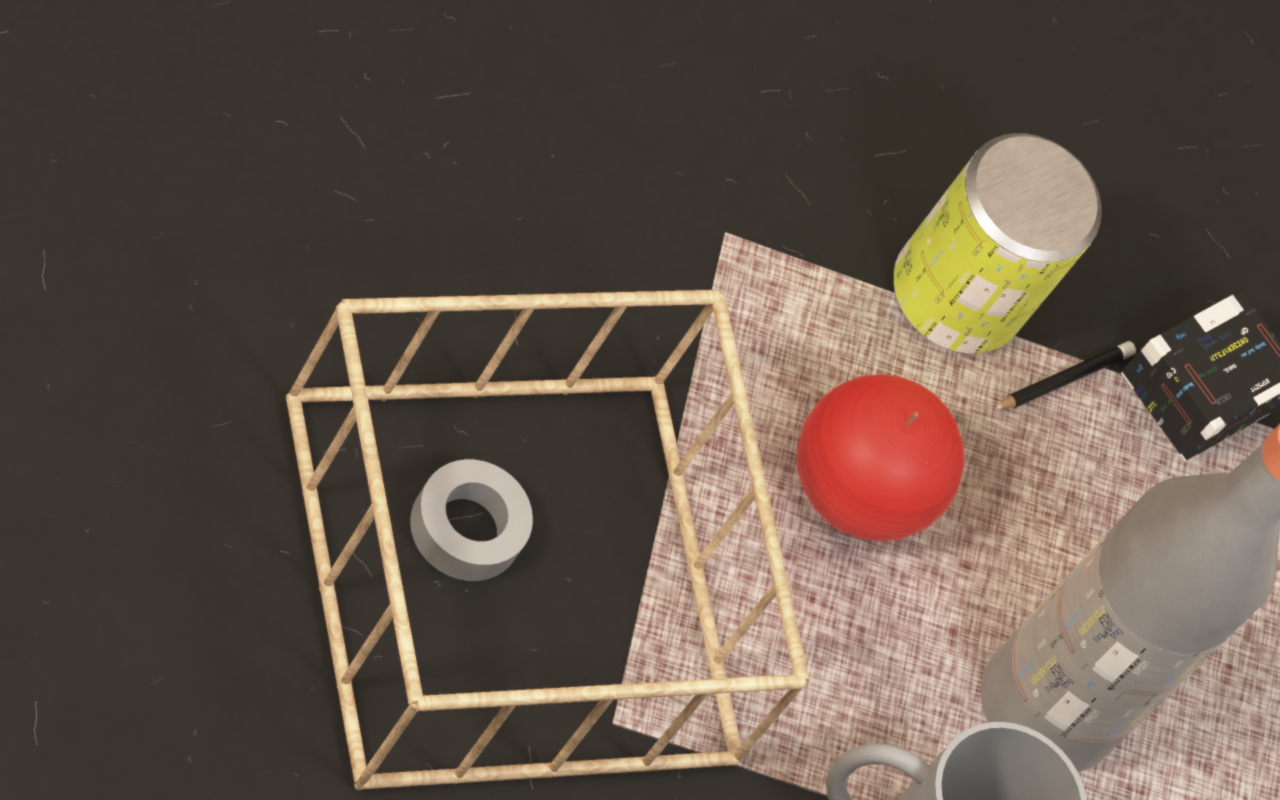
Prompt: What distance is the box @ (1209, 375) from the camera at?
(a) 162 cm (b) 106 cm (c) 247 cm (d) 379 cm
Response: c

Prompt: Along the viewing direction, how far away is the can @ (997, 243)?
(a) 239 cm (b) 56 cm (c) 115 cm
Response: a

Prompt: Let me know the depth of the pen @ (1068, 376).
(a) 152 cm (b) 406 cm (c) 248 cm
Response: c

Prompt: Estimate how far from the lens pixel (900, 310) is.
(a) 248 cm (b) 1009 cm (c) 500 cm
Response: a

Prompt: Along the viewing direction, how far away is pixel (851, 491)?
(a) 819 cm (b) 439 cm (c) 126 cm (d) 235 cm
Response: d

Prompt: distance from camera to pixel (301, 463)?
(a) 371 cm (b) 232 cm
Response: b

